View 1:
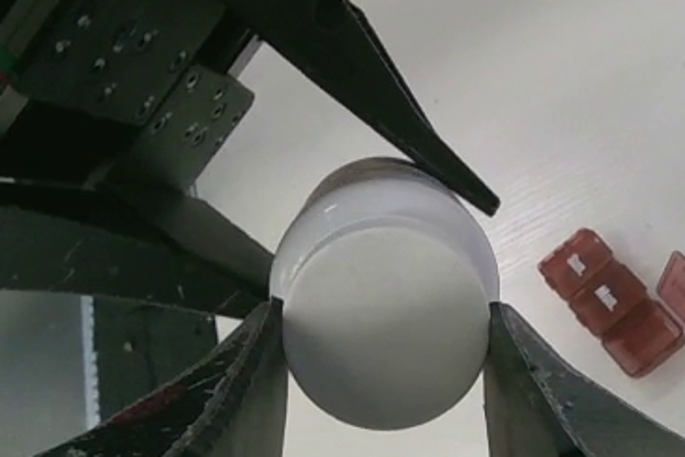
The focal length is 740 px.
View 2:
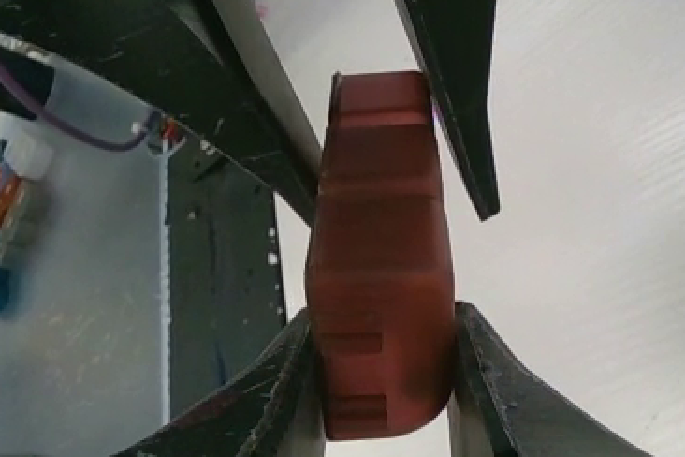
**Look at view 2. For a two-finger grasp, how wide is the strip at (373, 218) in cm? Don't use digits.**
two centimetres

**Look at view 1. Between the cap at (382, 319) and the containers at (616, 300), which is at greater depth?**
the containers

